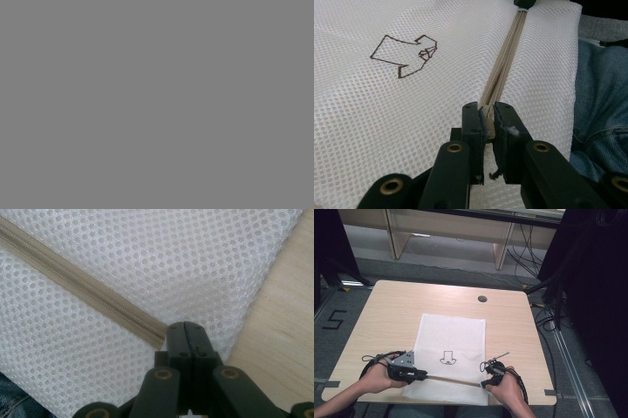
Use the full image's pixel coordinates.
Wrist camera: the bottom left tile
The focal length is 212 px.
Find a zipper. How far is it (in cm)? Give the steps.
Pixel: (79, 282)
Opposite edges: (57, 283), (70, 263)
Span in the image = √((70 − 57)² + (283 − 263)²) = 24 px
True span ≈ 1.5 cm
Depth = focal length × true span / span in the image = 212 × 1.5 / 24 = 13.2 cm
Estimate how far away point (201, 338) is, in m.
0.078
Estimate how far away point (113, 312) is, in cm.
10.6
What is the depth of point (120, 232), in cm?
12.4
